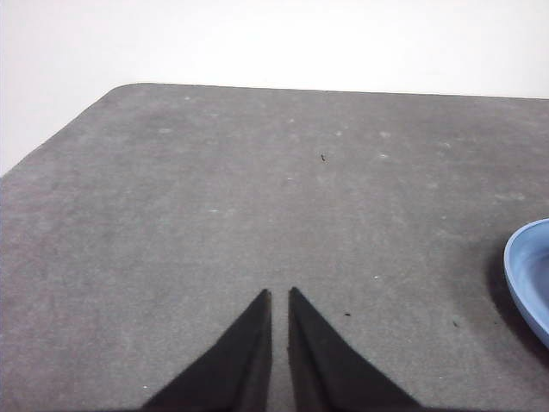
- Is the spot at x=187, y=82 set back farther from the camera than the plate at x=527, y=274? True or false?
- True.
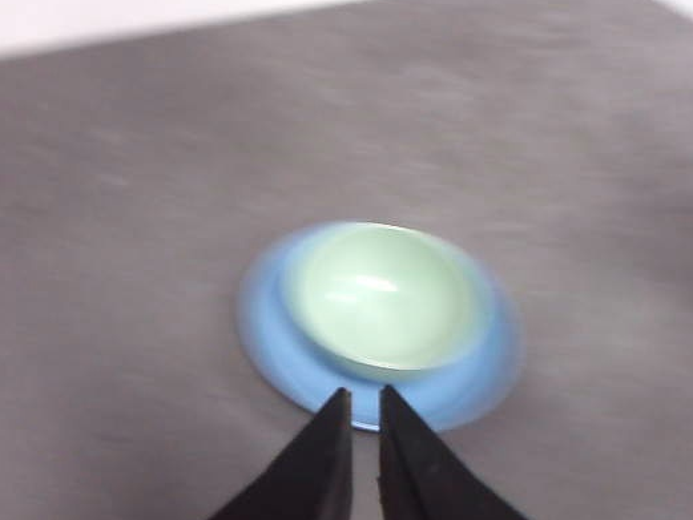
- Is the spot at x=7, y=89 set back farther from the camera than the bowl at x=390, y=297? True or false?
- True.
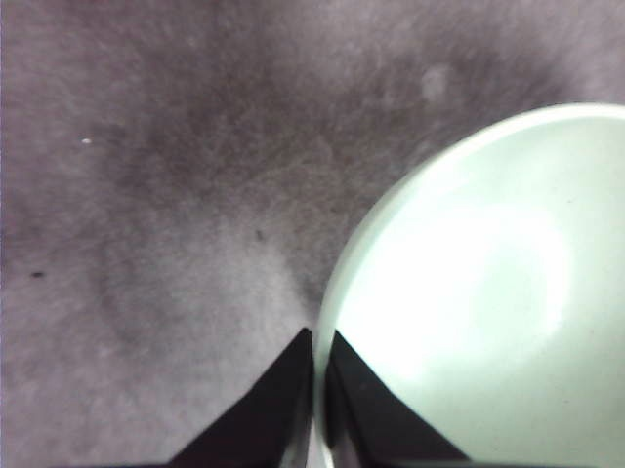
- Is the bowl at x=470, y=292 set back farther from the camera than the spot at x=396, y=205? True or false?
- True.
